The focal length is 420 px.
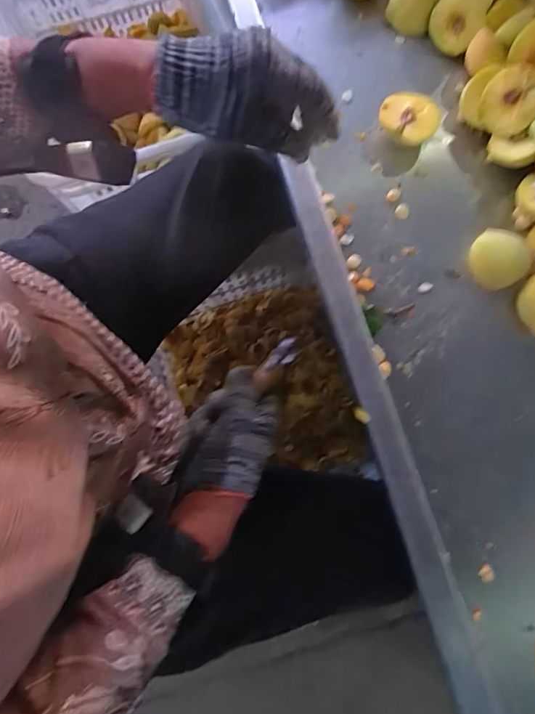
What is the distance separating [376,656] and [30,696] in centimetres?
65.8

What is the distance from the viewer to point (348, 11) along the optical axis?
1.561 ft

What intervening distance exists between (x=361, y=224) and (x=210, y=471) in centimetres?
28.6

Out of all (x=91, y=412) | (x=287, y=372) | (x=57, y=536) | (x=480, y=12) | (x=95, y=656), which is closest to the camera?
(x=57, y=536)

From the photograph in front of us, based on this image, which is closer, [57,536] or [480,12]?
[57,536]

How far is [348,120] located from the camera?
1.493 ft

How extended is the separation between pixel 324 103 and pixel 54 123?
0.655ft

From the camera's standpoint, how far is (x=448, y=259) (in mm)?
420

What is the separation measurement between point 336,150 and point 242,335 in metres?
0.360

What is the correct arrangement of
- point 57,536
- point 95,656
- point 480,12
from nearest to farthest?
point 57,536, point 95,656, point 480,12

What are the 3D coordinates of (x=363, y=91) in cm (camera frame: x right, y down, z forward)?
(11.8, -32.5, 45.8)

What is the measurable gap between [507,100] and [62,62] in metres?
0.417

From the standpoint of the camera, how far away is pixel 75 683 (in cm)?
32.4

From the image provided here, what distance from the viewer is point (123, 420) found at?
0.398 meters

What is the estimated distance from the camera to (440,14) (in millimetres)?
437

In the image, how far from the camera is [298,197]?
37.7 centimetres

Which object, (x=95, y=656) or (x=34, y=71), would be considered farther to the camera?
(x=95, y=656)

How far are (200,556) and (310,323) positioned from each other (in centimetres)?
46.0

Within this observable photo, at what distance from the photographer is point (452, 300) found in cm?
42.1

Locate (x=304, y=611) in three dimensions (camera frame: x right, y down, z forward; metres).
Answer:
(0.037, 0.217, 0.405)

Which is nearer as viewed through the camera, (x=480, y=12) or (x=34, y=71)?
(x=34, y=71)

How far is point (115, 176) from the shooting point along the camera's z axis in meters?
0.320

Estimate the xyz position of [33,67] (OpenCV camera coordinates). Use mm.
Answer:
(-157, -200, 274)
